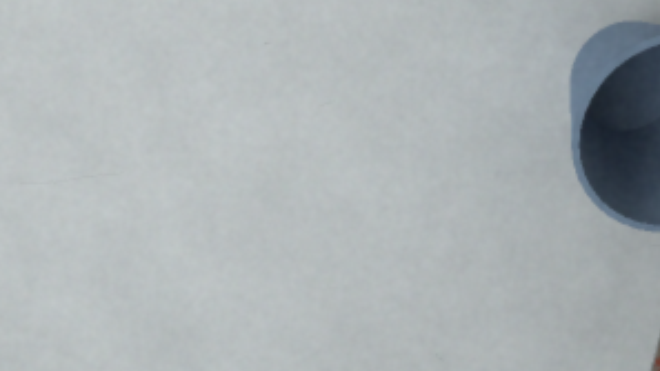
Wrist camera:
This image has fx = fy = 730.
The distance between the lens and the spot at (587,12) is 33 centimeters.
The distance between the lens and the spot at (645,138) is 33 centimeters.
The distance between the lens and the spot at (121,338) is 45 centimeters.
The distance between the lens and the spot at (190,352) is 44 centimeters.
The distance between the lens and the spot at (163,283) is 43 centimeters.
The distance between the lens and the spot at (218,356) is 44 centimeters.
